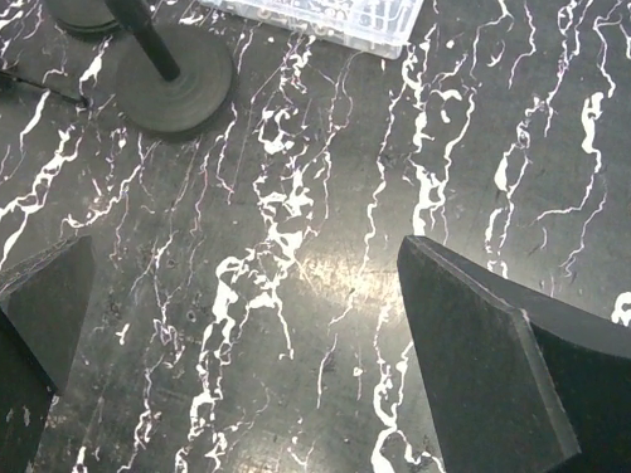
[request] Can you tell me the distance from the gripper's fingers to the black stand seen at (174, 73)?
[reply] 348 mm.
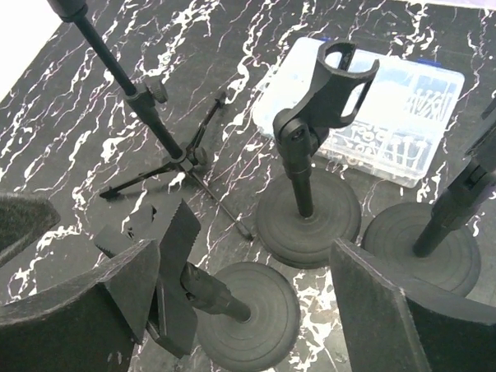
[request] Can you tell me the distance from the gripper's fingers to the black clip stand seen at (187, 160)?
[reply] 283 mm.
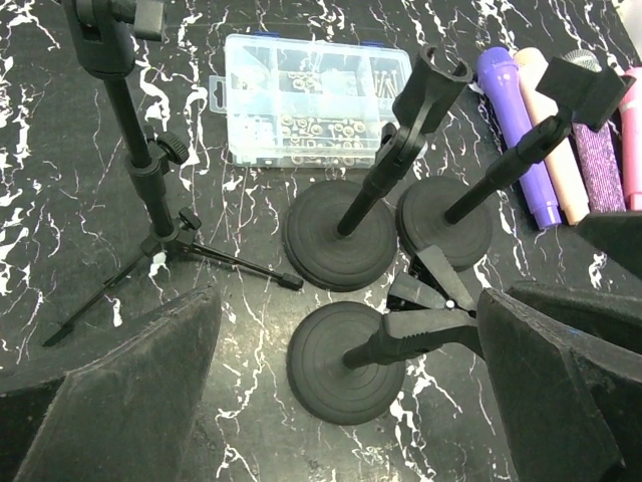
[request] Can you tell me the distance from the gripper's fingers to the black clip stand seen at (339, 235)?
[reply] 275 mm.
